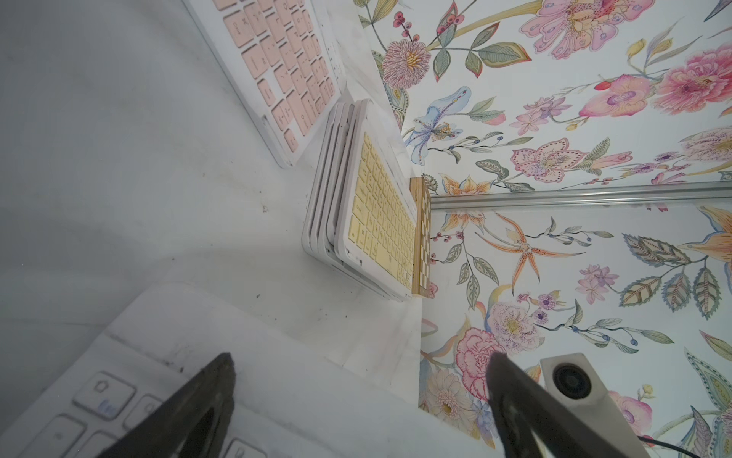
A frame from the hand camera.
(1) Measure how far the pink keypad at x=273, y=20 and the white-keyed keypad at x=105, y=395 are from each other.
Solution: 203 mm.
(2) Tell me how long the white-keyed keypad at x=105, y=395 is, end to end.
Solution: 14 mm.
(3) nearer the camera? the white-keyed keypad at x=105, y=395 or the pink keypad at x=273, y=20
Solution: The white-keyed keypad.
